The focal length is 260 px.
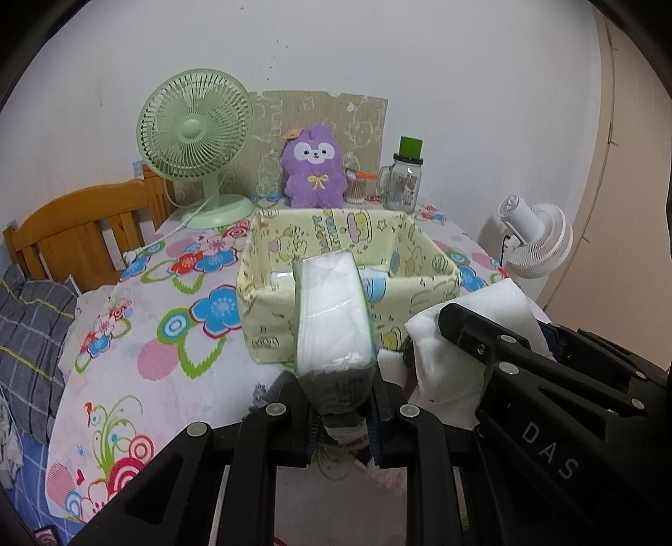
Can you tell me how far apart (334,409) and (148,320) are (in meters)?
0.30

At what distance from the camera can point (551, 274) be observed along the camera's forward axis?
101.8cm

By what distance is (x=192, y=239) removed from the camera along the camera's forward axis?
42.8cm

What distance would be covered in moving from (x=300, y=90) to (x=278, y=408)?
25.89 inches

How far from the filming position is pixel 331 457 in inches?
6.97

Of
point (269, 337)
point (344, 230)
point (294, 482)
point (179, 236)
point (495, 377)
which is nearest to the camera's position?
point (495, 377)

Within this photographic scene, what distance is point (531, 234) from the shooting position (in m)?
0.64

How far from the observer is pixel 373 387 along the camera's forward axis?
8.9 centimetres

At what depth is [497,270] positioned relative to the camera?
42.6cm

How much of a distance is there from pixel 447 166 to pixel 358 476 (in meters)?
0.79

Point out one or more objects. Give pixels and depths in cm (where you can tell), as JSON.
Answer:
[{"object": "counter", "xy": [168, 336], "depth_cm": 25.2}, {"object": "cloth", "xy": [437, 357], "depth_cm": 12.4}, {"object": "glass jar mug", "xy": [405, 181]}, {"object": "fabric bin", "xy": [336, 252]}, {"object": "tissue pack", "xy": [334, 313], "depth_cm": 8.0}, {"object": "fuzzy purple plush toy", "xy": [313, 172], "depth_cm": 50.5}]

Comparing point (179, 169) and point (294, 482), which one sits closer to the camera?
point (294, 482)

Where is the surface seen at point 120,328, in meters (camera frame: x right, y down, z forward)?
(-0.286, 0.045, 0.247)

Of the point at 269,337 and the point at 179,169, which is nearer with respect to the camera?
the point at 269,337

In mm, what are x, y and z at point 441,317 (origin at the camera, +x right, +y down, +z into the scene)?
(53, 12, 125)

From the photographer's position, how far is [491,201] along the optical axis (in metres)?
0.76

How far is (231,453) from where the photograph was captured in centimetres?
6.4

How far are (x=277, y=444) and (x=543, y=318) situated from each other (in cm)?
43.9
